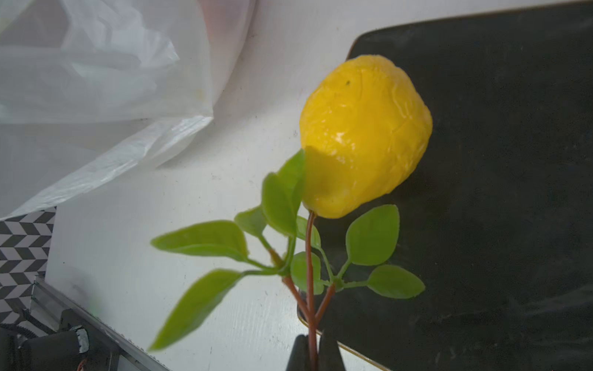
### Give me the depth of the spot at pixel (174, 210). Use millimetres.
around 281 millimetres

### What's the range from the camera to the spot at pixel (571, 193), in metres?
around 0.120 metres

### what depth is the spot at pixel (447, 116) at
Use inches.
around 5.9 inches

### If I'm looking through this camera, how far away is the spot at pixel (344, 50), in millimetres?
around 203 millimetres

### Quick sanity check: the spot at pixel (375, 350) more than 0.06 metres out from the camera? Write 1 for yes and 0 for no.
1

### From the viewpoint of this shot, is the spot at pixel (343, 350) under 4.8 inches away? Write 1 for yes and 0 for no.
0

